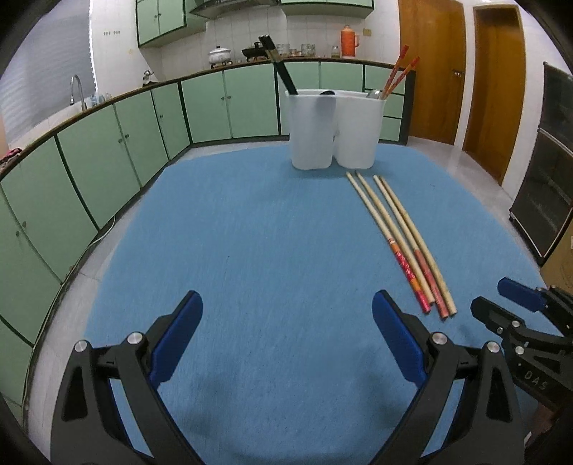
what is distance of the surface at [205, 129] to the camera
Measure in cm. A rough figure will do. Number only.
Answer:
187
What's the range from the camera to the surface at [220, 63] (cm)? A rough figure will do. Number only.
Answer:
157
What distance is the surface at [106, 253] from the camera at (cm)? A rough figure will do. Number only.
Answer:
92
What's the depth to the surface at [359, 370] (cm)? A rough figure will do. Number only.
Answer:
13
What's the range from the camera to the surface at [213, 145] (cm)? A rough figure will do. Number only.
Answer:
196
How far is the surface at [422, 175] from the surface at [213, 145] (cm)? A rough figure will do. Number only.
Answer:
206
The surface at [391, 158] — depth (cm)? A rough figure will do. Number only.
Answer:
37
